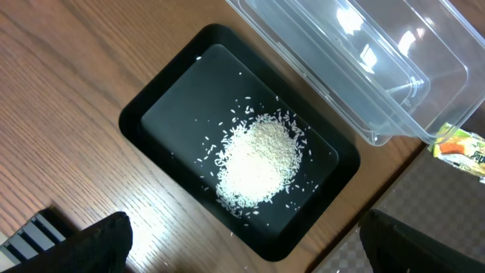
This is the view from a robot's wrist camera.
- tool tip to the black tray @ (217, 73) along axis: 28.2 centimetres.
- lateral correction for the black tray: Left by 3.7 centimetres.
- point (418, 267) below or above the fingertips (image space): Below.
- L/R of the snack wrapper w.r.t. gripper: Right.
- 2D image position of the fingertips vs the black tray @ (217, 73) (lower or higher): Lower.
